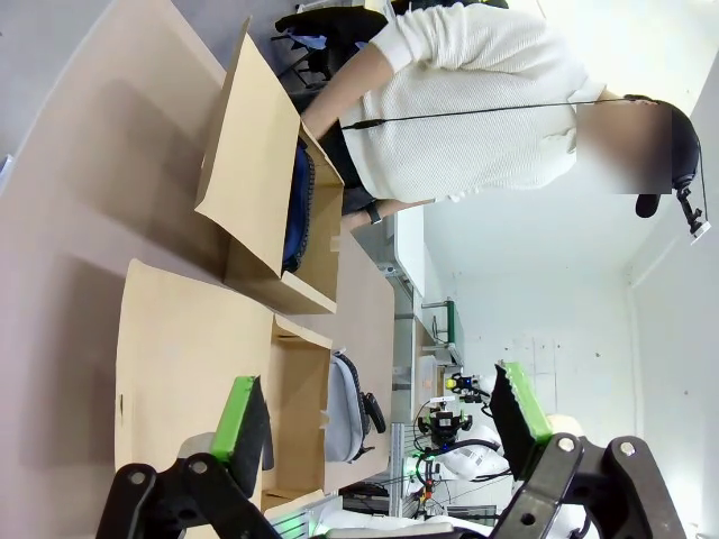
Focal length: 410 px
(1) If I'm looking through this camera, how far away is the point at <175, 492>?
a) 8 centimeters b) 18 centimeters
Solution: a)
(2) What depth would a depth sensor at the camera report for the point at <293, 402>?
a) 62 centimeters b) 106 centimeters
Solution: a)
(3) Where along the depth axis is the point at <129, 195>, counting from the camera?
a) 65 centimeters b) 42 centimeters
Solution: b)
(4) depth from camera for the point at <271, 489>
a) 57 centimeters b) 6 centimeters c) 27 centimeters d) 13 centimeters
Solution: a)
